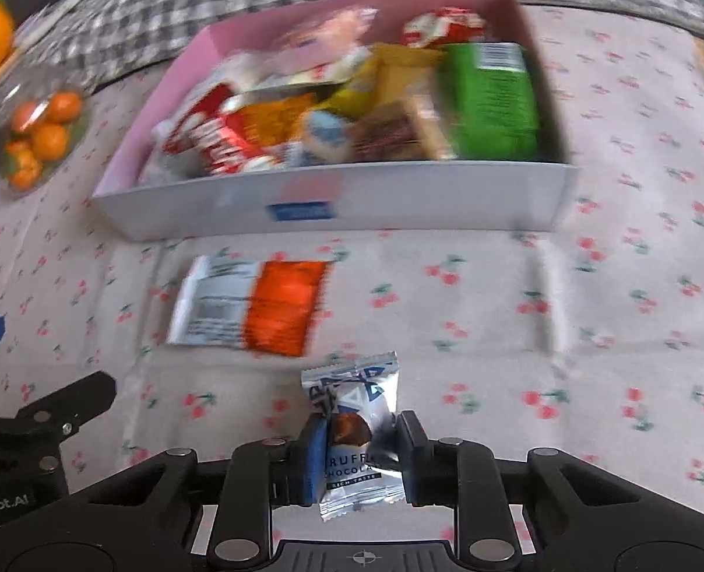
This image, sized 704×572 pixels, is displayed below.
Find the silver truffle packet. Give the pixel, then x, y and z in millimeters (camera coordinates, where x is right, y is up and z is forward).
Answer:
(356, 428), at (1, -43, 126)

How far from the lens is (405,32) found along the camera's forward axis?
266mm

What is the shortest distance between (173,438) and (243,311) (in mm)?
69

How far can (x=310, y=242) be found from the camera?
8.54 inches

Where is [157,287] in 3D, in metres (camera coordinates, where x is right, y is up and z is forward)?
(-0.110, 0.000, 0.230)

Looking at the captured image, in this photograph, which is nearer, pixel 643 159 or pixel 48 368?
pixel 643 159

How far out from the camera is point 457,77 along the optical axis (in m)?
0.197

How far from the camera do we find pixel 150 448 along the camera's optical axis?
18.4 cm

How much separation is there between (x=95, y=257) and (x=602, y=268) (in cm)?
30.4

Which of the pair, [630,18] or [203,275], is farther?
[630,18]

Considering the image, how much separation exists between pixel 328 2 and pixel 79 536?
0.342 meters

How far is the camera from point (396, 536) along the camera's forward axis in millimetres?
138

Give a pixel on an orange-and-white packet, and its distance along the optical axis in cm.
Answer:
(254,309), 19.1 cm

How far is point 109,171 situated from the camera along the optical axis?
225 millimetres

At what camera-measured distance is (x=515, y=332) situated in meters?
0.173

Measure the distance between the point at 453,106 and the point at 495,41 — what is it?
13.3cm

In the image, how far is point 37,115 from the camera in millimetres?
312

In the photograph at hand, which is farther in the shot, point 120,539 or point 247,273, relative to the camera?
point 247,273

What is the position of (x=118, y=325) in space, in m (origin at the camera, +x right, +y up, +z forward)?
(-0.136, -0.021, 0.226)
